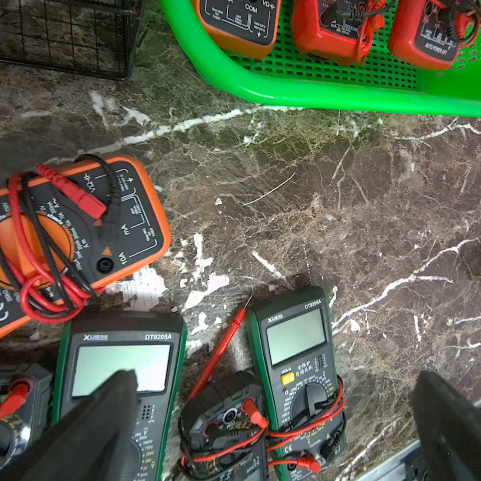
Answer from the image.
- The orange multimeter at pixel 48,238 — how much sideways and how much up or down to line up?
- 137 millimeters left; 0 millimeters up
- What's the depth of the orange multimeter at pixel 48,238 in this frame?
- ~176 millimeters
